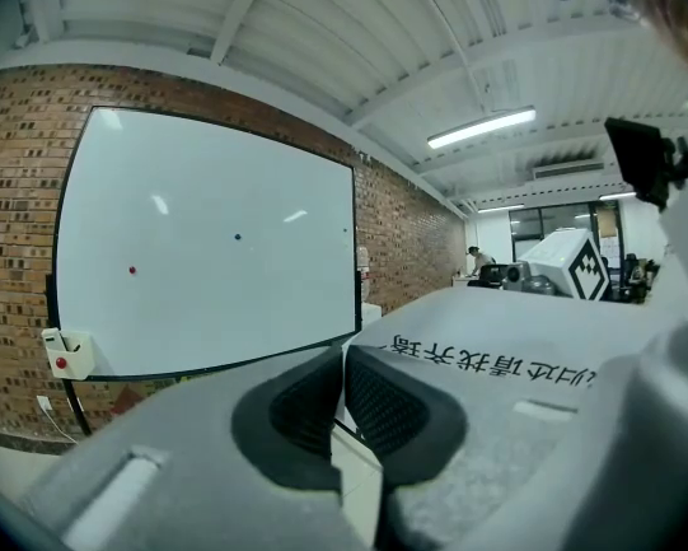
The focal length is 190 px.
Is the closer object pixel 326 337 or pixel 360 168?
pixel 326 337

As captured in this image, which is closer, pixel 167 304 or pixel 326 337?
pixel 167 304

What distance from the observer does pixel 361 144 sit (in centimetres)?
184.6

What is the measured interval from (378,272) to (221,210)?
1873mm

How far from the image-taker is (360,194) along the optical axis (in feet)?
6.501

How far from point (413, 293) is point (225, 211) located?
2.768 metres

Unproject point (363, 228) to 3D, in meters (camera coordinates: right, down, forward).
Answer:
(0.207, -0.508, 2.022)

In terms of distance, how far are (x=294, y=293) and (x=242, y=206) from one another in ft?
1.181

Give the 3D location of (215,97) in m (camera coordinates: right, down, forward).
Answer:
(-0.888, -1.197, 0.841)

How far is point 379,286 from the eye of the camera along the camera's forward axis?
7.351 feet

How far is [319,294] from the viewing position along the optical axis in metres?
0.786

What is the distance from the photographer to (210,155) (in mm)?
479

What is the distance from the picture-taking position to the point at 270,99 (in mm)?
1106

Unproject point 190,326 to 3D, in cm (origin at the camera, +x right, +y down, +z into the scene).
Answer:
(-45.7, 16.0, 47.9)

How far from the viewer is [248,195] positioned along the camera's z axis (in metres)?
0.581

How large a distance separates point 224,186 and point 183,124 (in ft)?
0.869

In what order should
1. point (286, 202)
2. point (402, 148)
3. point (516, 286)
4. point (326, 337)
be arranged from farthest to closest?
point (402, 148) → point (326, 337) → point (286, 202) → point (516, 286)

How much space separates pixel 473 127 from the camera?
115.0cm

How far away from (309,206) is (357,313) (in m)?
0.549

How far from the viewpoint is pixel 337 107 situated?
158.7cm

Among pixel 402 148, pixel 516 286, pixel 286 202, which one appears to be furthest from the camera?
pixel 402 148

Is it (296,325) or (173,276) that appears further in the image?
(296,325)

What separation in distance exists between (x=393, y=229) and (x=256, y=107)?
2024mm
